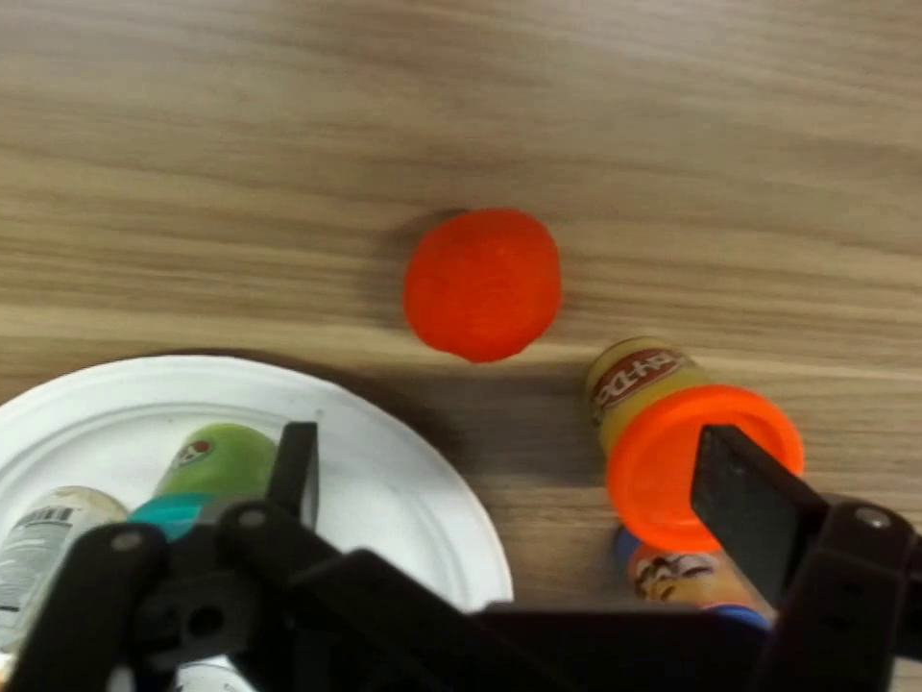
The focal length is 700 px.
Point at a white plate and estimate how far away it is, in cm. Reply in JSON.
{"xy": [92, 431], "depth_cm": 23.7}
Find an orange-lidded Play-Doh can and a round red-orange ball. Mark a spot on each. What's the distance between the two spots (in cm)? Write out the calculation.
Orange-lidded Play-Doh can: pixel (656, 400), depth ≈ 20.0 cm
Round red-orange ball: pixel (481, 286), depth ≈ 18.2 cm
Offset across the image ≈ 6.1 cm
Depth offset = 20.0 − 18.2 = 1.8 cm
Distance = √(offset across the image² + depth offset²) = √(6.1² + 1.8²) = 6.4 cm
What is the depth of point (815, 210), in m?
0.22
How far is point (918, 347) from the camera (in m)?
0.24
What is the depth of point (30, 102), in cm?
20.3
